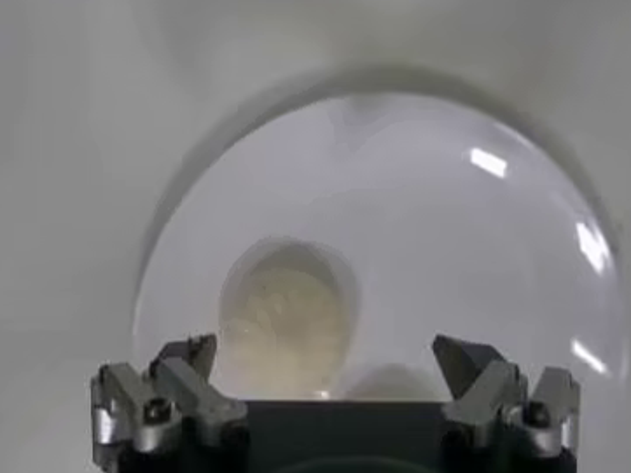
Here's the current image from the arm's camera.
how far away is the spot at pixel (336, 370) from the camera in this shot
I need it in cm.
The spot at pixel (336, 370) sits about 38 centimeters away.
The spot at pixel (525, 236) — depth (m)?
Maybe 0.39 meters.
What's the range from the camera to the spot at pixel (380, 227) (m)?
0.38 meters from the camera.
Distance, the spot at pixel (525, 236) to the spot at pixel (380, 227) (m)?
Straight line: 0.10 meters.
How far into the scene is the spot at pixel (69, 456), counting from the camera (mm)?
About 363 millimeters from the camera.
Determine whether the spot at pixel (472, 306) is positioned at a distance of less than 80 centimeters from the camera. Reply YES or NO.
YES
